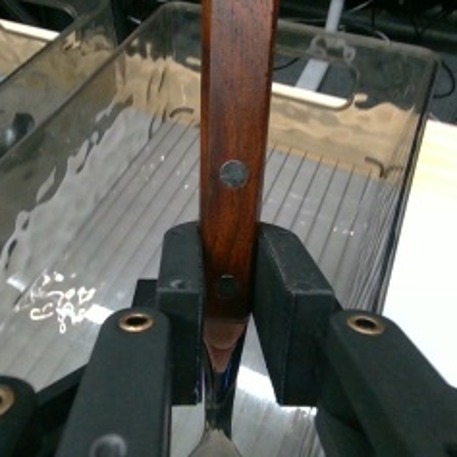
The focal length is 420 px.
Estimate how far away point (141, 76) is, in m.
0.248
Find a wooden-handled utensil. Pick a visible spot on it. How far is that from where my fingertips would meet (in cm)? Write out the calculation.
Where the fingertips would meet: at (217, 257), depth ≈ 11.2 cm
Wooden-handled utensil: at (238, 110), depth ≈ 8.2 cm
Forward = object depth − fingertip depth = 8.2 − 11.2 = -3.0 cm
Right of the fingertips ≈ 0.2 cm
Down from the fingertips ≈ -3.1 cm
Distance = √(forward² + right² + down²) = √((-3.0)² + 0.2² + (-3.1)²) = 4.3 cm
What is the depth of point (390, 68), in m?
0.215
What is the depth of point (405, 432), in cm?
4.9
